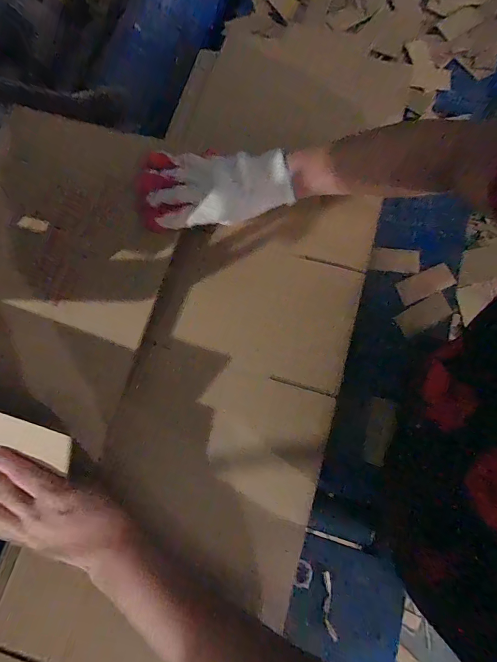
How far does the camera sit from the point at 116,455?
35.0 cm

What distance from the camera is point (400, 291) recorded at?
481mm

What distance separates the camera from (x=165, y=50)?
0.627m

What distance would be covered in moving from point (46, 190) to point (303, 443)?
430 mm

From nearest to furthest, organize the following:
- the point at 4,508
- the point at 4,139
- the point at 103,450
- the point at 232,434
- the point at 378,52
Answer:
the point at 4,508, the point at 103,450, the point at 232,434, the point at 4,139, the point at 378,52

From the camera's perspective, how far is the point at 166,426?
1.233ft

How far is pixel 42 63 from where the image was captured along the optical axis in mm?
614

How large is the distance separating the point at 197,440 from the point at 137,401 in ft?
0.252

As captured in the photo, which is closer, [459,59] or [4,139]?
[4,139]

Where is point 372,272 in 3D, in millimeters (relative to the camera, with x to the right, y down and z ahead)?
(172, -81, 485)

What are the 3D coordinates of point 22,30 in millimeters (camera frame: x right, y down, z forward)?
(-378, -503, 584)

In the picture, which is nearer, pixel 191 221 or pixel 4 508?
pixel 4 508

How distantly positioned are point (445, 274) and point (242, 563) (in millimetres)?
441

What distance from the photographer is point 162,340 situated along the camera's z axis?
39.9cm

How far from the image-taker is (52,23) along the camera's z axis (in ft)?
1.940

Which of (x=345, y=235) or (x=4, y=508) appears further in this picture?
(x=345, y=235)

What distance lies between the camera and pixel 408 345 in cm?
46.5

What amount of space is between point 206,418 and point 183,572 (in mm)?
142

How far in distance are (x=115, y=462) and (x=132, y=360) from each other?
0.348ft

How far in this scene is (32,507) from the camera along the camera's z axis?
29.2cm

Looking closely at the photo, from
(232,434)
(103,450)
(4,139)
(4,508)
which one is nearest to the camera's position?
(4,508)

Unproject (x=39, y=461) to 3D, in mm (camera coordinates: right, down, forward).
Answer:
(-184, 115, 308)

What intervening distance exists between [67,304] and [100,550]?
0.253 meters
